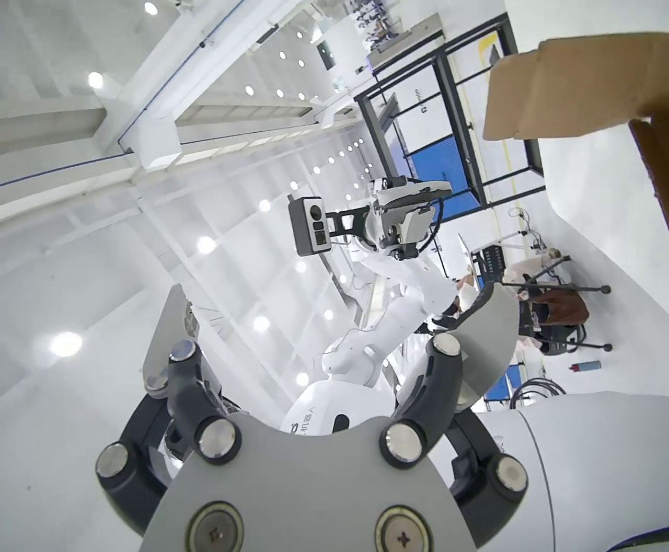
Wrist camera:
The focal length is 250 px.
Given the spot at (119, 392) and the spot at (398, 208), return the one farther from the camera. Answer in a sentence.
I think the spot at (119, 392).
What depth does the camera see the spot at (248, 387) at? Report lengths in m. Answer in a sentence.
I'd estimate 3.29 m.
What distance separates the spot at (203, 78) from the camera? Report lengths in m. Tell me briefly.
Depth: 2.80 m.
